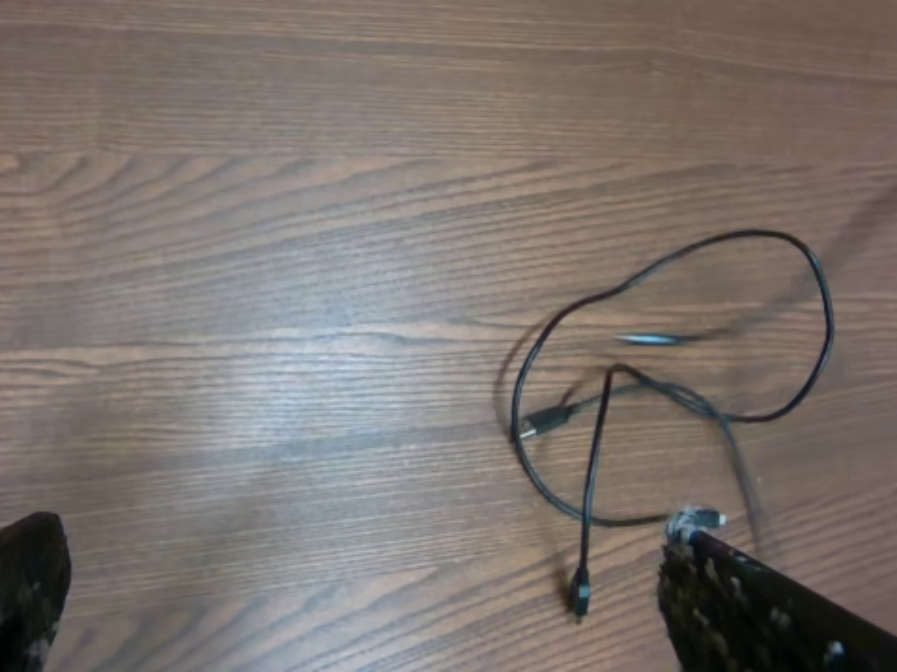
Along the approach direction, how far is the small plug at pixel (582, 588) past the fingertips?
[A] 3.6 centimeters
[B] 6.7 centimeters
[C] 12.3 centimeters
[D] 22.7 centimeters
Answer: [D]
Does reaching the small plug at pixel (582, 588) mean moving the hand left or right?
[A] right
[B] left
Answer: [A]
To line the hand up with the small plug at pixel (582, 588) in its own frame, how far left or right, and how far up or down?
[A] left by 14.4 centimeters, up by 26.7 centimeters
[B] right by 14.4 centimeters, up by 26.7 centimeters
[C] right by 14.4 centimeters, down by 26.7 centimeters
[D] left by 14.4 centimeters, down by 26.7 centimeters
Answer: [C]
